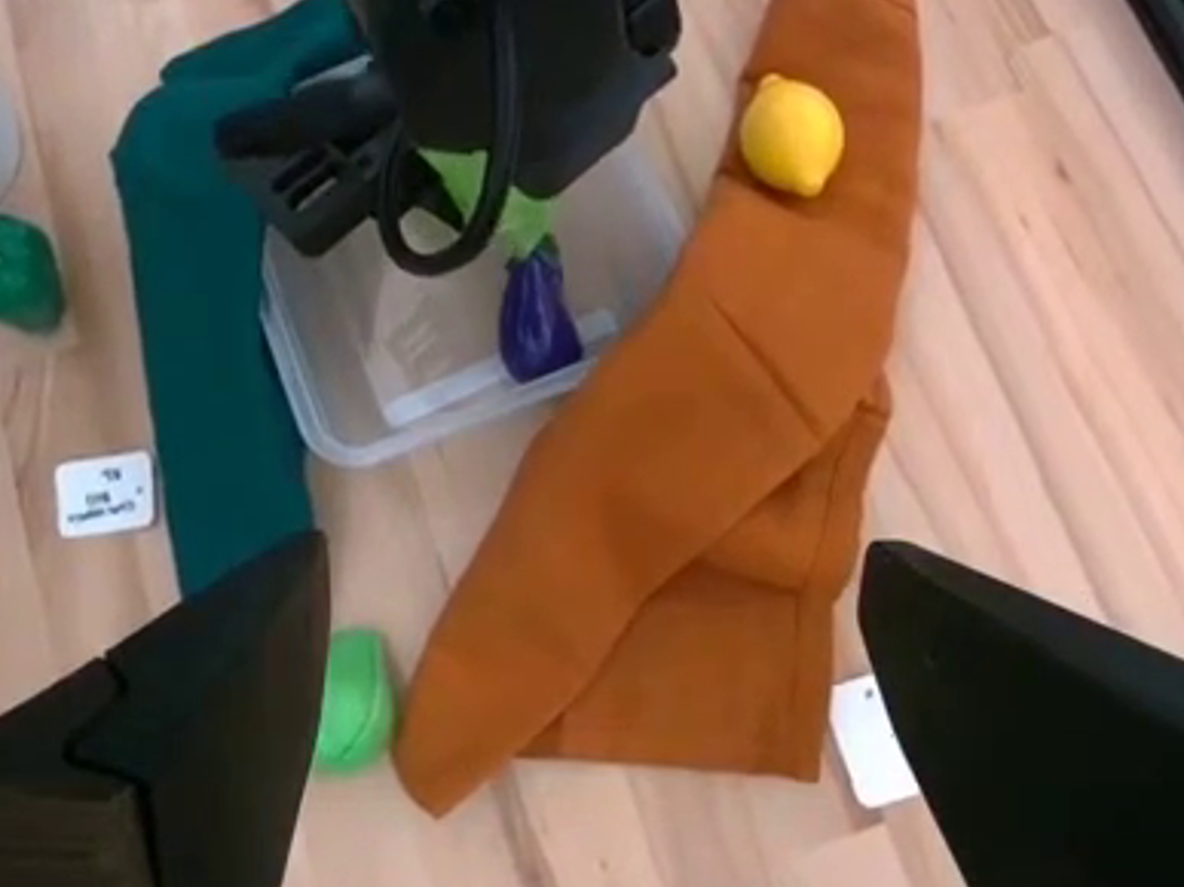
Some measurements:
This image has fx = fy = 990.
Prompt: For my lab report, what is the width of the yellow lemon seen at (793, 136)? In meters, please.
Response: Roughly 0.046 m

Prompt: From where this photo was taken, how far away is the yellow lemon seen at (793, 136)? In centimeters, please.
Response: Roughly 43.1 cm

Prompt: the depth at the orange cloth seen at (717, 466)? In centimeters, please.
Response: Roughly 38.7 cm

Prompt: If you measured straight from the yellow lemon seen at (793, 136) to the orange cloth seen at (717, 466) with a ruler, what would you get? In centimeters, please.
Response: Roughly 15.5 cm

